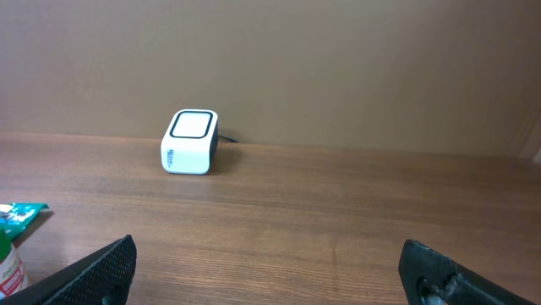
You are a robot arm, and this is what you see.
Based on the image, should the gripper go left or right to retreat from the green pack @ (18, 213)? Right
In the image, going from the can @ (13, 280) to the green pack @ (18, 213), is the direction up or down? Up
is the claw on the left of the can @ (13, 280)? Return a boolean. False
